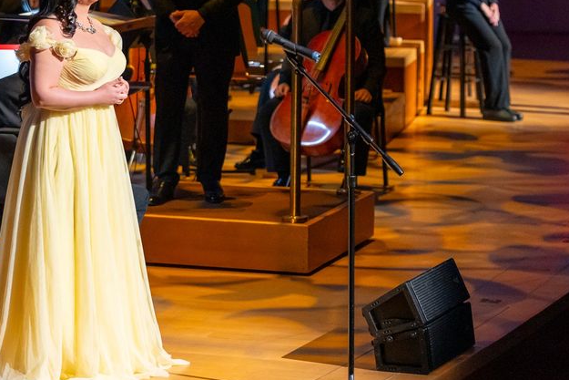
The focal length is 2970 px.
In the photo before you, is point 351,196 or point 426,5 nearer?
point 351,196

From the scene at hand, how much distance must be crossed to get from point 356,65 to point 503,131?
17.4 ft

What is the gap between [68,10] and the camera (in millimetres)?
8715

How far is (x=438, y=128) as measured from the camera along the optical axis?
18.9 m

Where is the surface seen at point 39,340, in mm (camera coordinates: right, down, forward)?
(-711, 436, 8620)

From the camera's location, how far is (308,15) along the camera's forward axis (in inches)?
566

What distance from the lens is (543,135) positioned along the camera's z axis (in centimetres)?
1824

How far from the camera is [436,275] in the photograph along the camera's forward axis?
30.3 ft

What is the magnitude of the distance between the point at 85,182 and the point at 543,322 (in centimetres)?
238

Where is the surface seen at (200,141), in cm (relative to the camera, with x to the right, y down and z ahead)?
(-35, -20, 1242)

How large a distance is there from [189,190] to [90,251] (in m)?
4.36

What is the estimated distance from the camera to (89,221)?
874 cm

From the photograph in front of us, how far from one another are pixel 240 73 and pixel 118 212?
7.41 meters

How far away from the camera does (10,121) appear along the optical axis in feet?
37.9

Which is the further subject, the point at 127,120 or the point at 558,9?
the point at 558,9

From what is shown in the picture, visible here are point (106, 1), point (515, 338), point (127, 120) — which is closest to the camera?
point (515, 338)

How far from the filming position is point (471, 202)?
14517mm

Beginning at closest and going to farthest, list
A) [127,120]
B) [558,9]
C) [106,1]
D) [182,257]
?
[182,257] → [127,120] → [106,1] → [558,9]

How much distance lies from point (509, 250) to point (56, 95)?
168 inches

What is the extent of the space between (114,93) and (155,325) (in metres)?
0.80

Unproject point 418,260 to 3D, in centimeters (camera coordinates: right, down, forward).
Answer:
(55, 29, 1217)

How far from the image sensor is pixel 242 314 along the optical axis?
34.8 ft

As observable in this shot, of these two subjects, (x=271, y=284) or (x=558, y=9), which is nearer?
(x=271, y=284)
